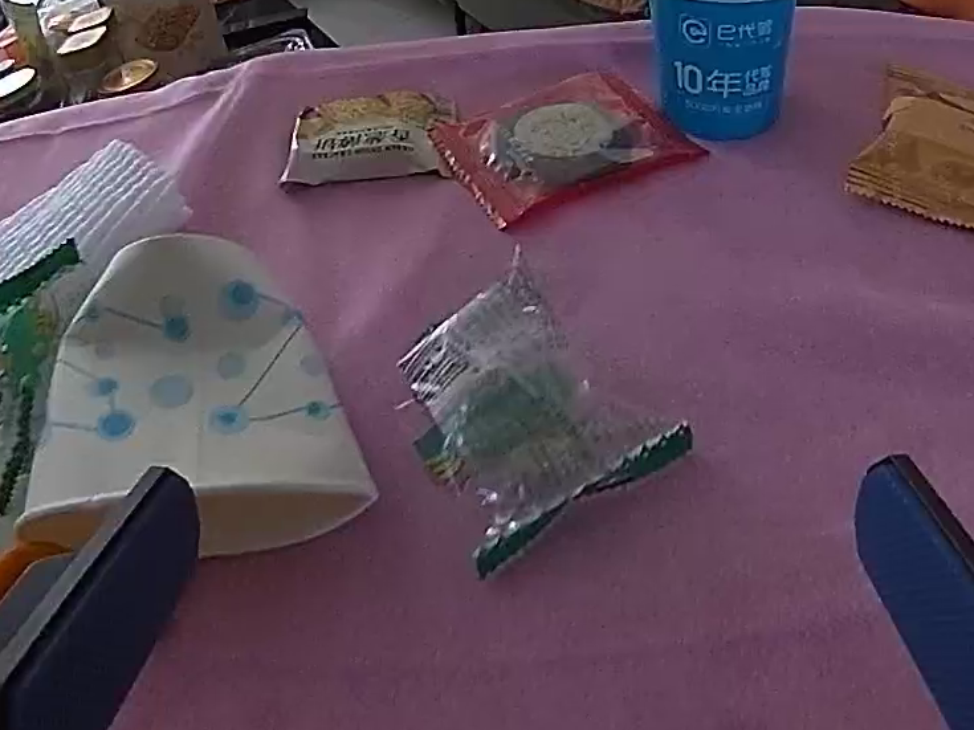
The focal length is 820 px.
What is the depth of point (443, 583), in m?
0.176
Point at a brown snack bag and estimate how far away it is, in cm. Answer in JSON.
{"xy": [970, 162], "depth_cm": 25.6}
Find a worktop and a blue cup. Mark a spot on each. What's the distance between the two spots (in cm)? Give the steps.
Worktop: pixel (783, 656), depth ≈ 15.2 cm
Blue cup: pixel (720, 20), depth ≈ 26.9 cm
Offset across the image ≈ 16.7 cm
Depth offset = 26.9 - 15.2 = 11.7 cm
Total distance = √(offset across the image² + depth offset²) = √(16.7² + 11.7²) = 20.4 cm
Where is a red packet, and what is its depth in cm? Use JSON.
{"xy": [565, 146], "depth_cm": 29.4}
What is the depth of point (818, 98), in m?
0.316
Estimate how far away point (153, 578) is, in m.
0.090
